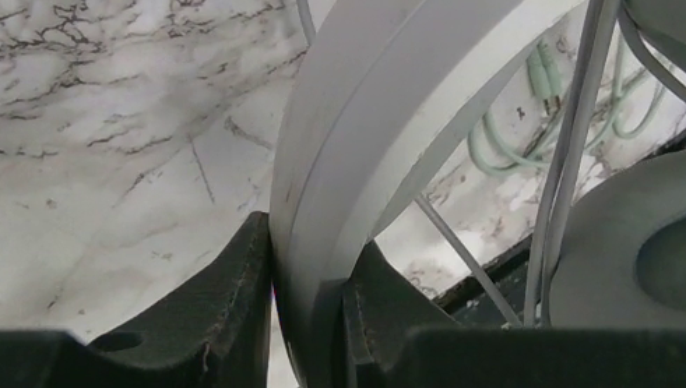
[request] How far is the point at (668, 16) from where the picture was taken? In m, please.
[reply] 0.130 m
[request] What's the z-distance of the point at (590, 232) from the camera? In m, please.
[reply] 0.181 m
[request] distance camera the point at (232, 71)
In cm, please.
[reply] 22.6 cm
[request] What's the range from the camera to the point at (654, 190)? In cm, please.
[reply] 17.8 cm
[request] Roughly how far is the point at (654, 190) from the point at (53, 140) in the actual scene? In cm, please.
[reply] 18.8 cm
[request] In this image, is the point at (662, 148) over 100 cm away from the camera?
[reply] No
